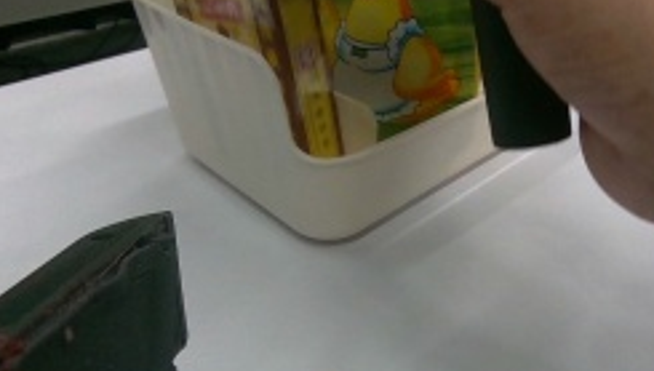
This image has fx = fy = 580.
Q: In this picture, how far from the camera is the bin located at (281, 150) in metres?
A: Approx. 0.238 m.
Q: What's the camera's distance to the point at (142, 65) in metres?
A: Approx. 0.437 m.
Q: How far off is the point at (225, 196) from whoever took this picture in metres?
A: Approx. 0.301 m.
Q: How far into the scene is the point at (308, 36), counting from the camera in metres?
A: Approx. 0.221 m.
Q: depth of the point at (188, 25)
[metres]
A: Approx. 0.244 m.
